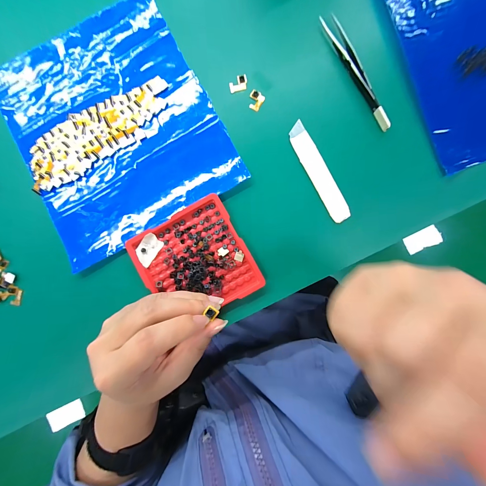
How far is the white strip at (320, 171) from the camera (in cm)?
23.9
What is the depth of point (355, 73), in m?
0.23
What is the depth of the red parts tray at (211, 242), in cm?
23.7
